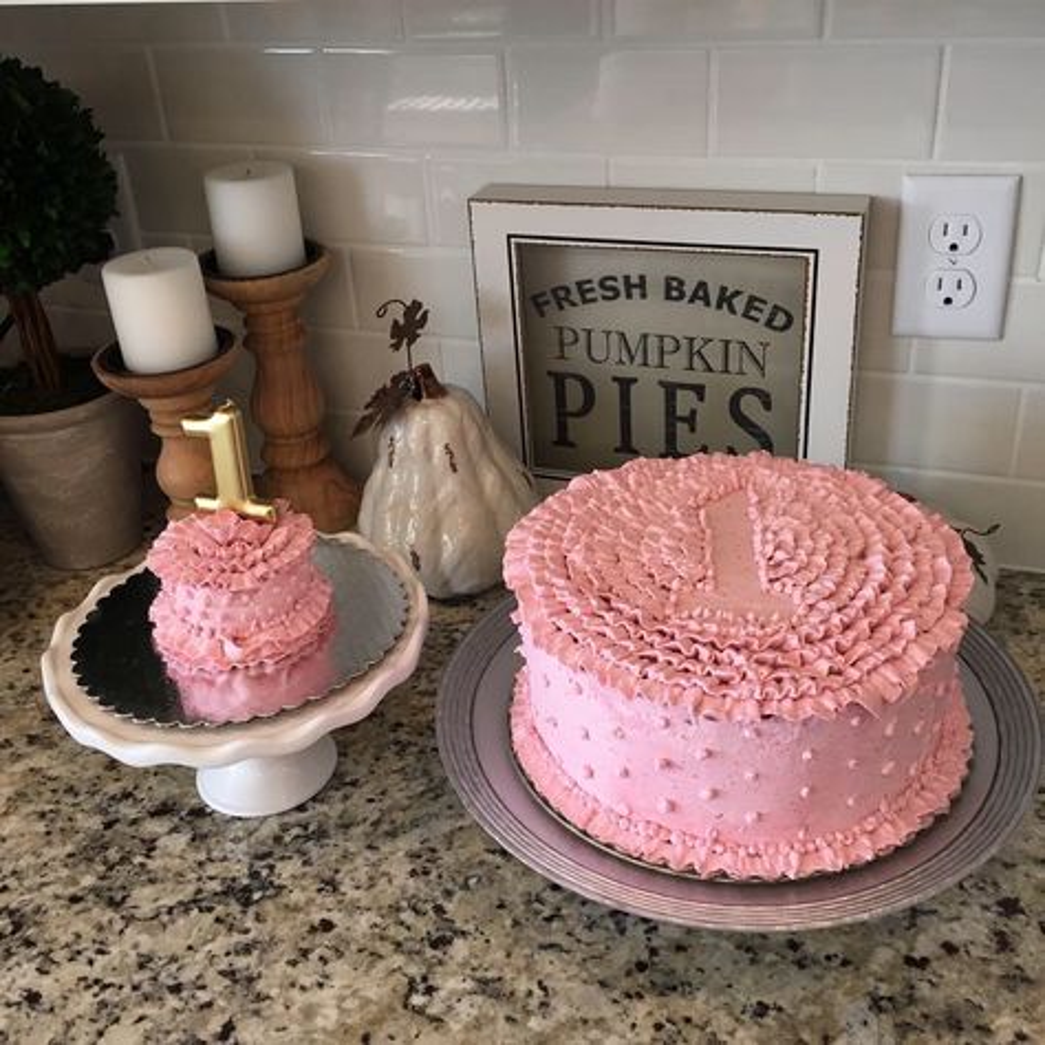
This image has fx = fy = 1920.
distance from camera to the white pedestal cake stand?
Answer:
103 centimeters
The white pedestal cake stand — how wide is it in reality?
Answer:
19 centimeters
Does the large pink cake at 739,662 stretch wider than 11 centimeters? Reply YES or NO.
Answer:
YES
Could a parallel gripper set to 6.6 centimeters close around the white ceramic pumpkin at 444,490? Reply YES or NO.
Answer:
NO
